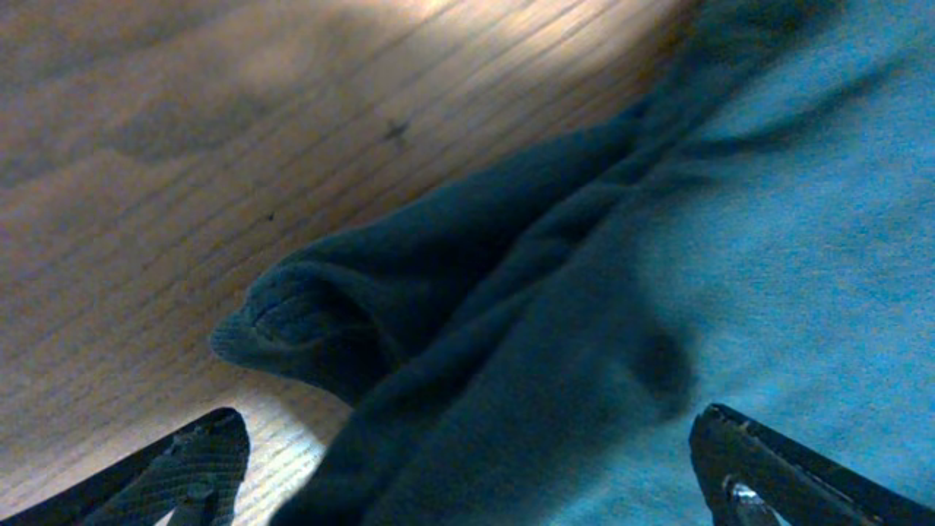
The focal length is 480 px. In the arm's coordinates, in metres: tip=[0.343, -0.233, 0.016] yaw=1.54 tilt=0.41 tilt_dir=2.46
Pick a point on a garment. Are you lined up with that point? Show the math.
Garment: at (674, 268)
Going straight down, the gripper lands at: (465, 432)
Error right in the picture ≈ 0.036 m
Error up in the picture ≈ 0.034 m
Picture right, in the arm's axes = (cos(yaw), sin(yaw)) = (cos(1.54), sin(1.54)) = (0.031, 1.000)
Picture up, in the arm's axes = (-sin(yaw), cos(yaw)) = (-1.000, 0.031)
Move = error right × picture right + error up × picture up = 0.036 × (0.031, 1.000) + 0.034 × (-1.000, 0.031) = (-0.033, 0.037) m
Target = tip + move = (0.343, -0.233) + (-0.033, 0.037) = (0.310, -0.196) m
Distance to move = √((-0.033)² + 0.037²) = 0.050 m
Lined up (within 0.02 m)? 0.050 ≥ 0.02, so no
